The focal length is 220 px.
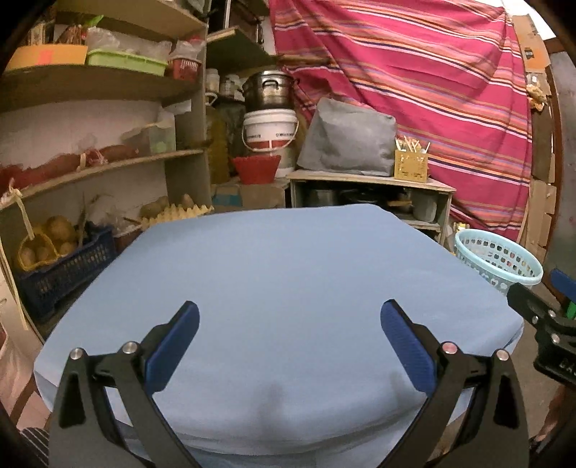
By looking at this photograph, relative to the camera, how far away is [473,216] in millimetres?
1073

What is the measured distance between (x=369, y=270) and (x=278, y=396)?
0.243m

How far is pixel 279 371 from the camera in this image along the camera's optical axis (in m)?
0.181

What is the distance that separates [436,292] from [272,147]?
3.347 ft

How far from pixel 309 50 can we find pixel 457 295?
4.765ft

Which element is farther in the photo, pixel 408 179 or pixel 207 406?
pixel 408 179

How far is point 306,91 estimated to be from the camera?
113.8cm

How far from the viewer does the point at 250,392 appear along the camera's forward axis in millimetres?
159

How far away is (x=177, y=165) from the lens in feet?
3.008

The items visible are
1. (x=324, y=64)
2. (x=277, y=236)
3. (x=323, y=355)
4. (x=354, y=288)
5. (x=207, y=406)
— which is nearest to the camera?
(x=207, y=406)

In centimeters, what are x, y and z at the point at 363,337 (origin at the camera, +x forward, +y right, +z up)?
(21.3, 8.1, -10.9)

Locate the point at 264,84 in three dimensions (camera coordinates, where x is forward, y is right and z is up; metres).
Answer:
(0.938, -0.120, 0.780)

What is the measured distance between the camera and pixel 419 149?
2.685ft

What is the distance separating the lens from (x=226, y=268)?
14.26 inches

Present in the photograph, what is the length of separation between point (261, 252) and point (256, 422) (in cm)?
30.8

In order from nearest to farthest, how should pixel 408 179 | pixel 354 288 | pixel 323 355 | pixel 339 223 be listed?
pixel 323 355
pixel 354 288
pixel 339 223
pixel 408 179

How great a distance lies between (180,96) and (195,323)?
1047 mm

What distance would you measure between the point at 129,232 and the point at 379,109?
1.321 meters

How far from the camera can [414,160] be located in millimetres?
801

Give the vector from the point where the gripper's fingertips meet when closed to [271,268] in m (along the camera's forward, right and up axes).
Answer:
(0.229, -0.026, -0.017)

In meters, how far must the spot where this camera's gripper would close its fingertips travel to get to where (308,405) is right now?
0.109

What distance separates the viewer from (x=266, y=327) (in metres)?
0.237

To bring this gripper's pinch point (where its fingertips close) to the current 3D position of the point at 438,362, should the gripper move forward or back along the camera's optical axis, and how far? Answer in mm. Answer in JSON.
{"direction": "back", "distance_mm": 72}

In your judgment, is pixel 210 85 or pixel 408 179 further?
pixel 210 85

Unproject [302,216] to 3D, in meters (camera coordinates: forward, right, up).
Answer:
(0.593, 0.038, 0.054)

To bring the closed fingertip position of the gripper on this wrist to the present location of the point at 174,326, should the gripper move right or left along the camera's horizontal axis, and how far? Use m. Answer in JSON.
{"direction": "left", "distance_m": 0.049}

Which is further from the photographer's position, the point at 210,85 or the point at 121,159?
the point at 210,85
